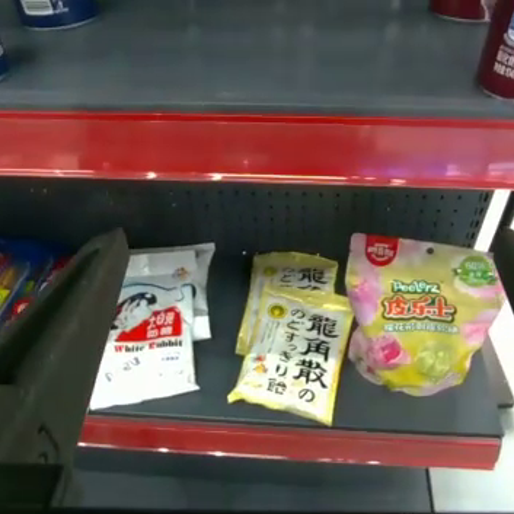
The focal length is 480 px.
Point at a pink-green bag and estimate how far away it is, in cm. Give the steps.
Position in the image: (420, 315)
Edge pixels: (353, 309), (490, 328)
Apparent size = √((490 − 353)² + (328 − 309)²) = 138 px
True size ≈ 15.8 cm
Distance = focal length × true size ÷ apparent size = 480 × 15.8 ÷ 138 = 55.0 cm
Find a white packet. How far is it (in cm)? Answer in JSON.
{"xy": [150, 342], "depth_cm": 64.2}
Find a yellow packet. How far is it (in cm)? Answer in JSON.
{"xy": [296, 335], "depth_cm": 66.4}
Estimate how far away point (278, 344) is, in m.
0.65
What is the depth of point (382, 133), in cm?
28.0
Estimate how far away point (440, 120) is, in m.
0.28
